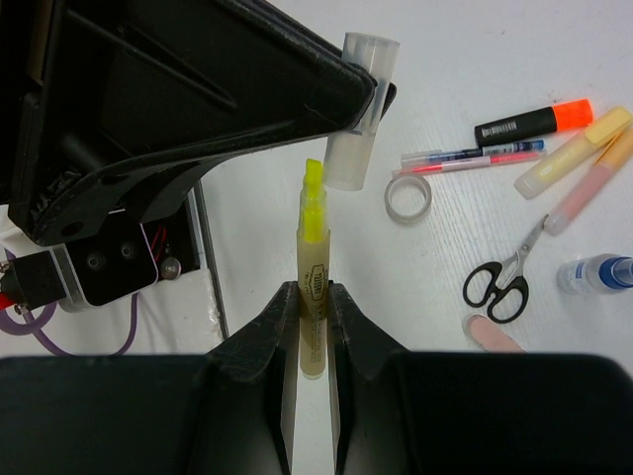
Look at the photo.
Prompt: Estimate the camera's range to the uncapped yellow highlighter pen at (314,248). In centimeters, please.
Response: 12.2 cm

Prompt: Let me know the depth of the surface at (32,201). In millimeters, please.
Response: 124 mm

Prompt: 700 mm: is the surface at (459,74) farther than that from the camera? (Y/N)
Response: N

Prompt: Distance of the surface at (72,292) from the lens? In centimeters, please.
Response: 17.3 cm

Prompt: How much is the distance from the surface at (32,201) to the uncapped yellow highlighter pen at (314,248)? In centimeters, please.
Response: 9.2 cm

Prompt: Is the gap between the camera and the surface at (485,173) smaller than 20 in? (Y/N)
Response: Y

